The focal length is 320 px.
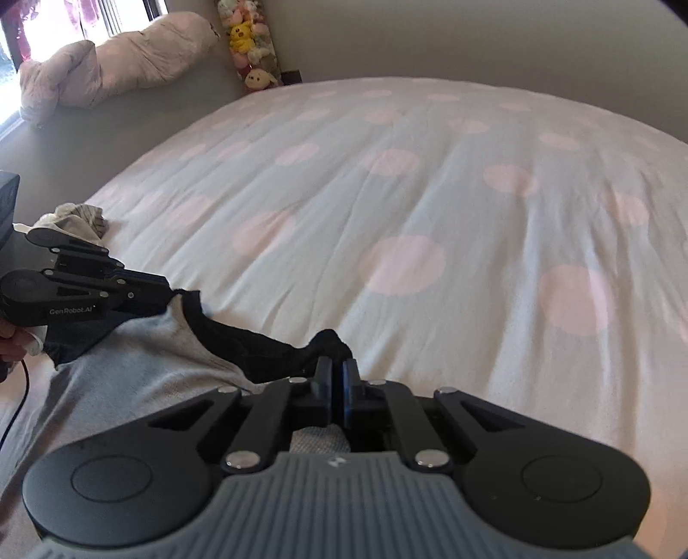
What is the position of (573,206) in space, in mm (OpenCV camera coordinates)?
(249, -89, 270)

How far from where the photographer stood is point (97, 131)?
43.41 inches

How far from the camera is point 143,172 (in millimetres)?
616

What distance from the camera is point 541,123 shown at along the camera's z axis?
0.43 meters

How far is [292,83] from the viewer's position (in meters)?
1.76

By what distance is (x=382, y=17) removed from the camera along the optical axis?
1177mm

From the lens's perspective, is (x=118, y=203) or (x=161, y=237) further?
(x=118, y=203)

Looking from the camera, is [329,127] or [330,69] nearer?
[329,127]

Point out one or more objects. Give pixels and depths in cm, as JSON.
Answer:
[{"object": "spotted bedspread", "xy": [409, 194], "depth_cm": 32.7}, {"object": "crumpled garment", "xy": [73, 219], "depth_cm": 39.1}]

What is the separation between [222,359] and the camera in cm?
21.7

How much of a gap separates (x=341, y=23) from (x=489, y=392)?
6.124ft

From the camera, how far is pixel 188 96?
1.47m

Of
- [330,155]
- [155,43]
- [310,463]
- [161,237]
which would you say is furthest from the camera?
[155,43]

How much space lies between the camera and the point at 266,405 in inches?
3.14

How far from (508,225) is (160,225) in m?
0.42

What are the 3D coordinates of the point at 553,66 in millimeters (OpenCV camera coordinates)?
(934, -977, 921)

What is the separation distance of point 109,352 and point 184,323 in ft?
0.33

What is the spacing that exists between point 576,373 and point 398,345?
12.5cm
